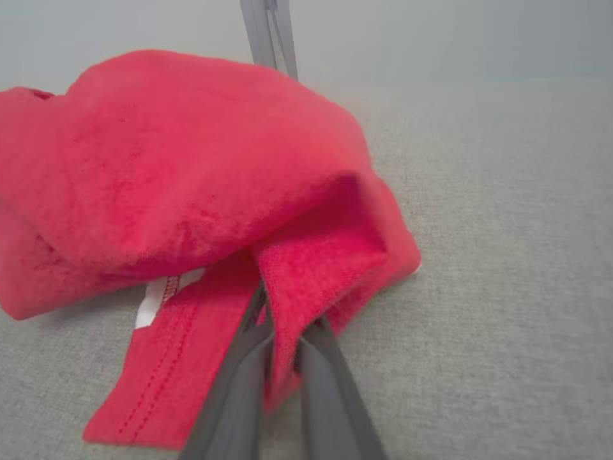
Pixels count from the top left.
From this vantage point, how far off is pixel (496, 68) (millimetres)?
511 mm.
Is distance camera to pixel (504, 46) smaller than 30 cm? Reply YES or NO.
NO.
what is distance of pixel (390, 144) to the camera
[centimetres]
20.9 cm.
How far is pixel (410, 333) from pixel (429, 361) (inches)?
0.4 in.
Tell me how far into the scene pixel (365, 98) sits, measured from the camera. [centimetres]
27.8 cm.
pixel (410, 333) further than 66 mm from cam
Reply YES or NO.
YES.
